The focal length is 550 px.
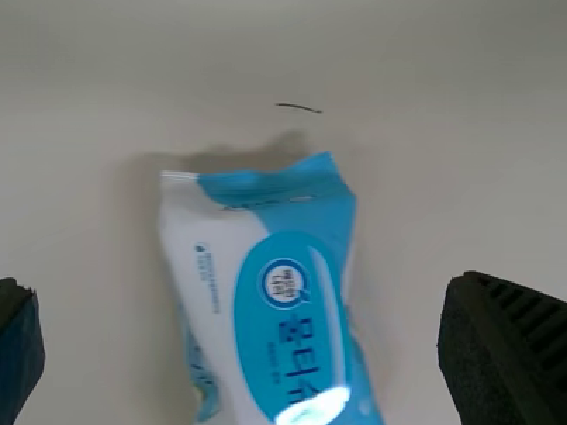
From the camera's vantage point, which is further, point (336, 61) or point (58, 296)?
point (336, 61)

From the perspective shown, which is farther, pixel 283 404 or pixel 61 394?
pixel 61 394

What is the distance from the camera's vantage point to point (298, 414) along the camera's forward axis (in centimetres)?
20.5

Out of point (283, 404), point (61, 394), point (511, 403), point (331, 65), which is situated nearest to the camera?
point (511, 403)

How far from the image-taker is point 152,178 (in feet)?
0.822

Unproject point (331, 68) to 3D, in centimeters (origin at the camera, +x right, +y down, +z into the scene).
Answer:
(2.4, -7.1, 27.5)

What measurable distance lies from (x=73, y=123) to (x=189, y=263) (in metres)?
0.086

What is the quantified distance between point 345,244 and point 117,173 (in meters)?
0.106

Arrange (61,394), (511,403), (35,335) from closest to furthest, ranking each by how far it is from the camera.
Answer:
1. (511,403)
2. (35,335)
3. (61,394)

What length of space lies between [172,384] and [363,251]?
0.370 ft

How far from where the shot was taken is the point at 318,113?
10.72 inches

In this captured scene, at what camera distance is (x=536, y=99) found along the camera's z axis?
305 mm

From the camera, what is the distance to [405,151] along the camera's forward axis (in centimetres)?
28.4

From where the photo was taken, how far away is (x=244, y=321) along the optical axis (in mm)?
209

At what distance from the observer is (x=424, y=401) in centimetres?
28.2

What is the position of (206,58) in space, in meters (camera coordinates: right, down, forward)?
(-0.036, -0.071, 0.259)

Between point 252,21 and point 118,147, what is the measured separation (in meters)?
0.087

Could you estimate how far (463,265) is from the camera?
29.1 cm

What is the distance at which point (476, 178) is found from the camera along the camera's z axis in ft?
0.964

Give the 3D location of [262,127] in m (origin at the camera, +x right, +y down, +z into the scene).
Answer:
(-0.010, -0.040, 0.265)

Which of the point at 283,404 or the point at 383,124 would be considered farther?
the point at 383,124

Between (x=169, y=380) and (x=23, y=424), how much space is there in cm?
6.5

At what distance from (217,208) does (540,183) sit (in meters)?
0.188
